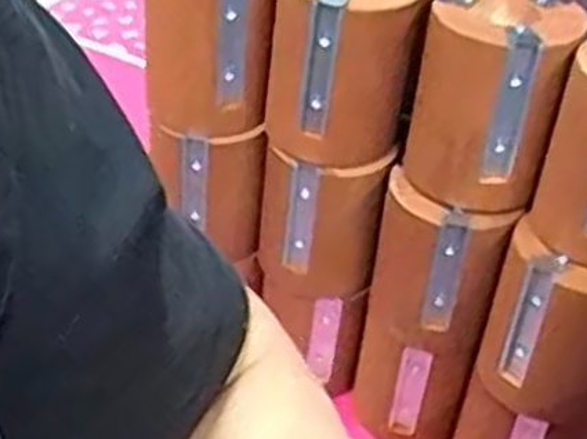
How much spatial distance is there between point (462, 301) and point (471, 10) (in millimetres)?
169

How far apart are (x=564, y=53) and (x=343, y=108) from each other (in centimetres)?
11.9

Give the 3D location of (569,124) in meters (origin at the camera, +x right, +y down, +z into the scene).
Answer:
(0.140, -0.047, 0.548)

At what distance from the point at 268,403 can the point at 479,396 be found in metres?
0.37

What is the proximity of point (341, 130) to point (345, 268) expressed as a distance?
3.91 inches

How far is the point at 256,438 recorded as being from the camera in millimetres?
269

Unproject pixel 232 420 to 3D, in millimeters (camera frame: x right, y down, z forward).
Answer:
(-16, 53, 269)

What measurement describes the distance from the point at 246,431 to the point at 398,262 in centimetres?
37.0

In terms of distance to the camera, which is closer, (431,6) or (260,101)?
(431,6)

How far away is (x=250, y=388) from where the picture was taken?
28.2 centimetres

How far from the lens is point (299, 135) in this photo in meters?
0.61

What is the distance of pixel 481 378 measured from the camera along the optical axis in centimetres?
62.6

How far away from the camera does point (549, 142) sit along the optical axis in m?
0.57

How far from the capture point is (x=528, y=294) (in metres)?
0.58

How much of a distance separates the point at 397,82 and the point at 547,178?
98 mm

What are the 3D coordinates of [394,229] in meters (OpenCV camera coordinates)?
(0.059, 0.007, 0.616)

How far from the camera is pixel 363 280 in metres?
0.66

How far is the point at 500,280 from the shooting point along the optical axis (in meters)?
0.59

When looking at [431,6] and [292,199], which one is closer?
[431,6]

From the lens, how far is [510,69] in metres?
0.54
